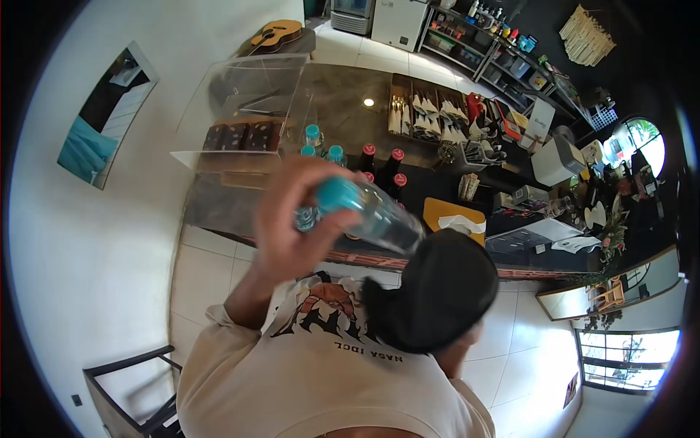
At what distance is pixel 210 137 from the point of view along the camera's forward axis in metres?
0.497

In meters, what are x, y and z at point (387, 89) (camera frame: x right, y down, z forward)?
(0.146, -0.550, 0.796)

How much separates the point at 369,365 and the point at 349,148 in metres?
0.632

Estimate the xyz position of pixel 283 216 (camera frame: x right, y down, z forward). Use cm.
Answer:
(-5.5, -0.5, 17.3)

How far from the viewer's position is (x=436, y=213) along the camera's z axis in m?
0.574

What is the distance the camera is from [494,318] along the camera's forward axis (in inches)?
59.42

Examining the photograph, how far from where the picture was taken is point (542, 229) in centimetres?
63.8

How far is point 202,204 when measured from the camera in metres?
0.605

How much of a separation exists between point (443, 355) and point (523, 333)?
2002 millimetres

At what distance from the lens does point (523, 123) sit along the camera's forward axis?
69.5 cm

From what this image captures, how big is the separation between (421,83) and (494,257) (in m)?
0.775

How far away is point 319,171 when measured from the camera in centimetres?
17.3

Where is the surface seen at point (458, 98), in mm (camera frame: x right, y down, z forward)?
(464, -537, 781)

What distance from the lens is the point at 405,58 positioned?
6.766 ft

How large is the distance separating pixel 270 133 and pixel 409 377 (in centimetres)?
57.7

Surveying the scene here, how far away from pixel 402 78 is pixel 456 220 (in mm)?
703

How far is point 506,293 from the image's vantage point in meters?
1.558

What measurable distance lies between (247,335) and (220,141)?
1.578ft
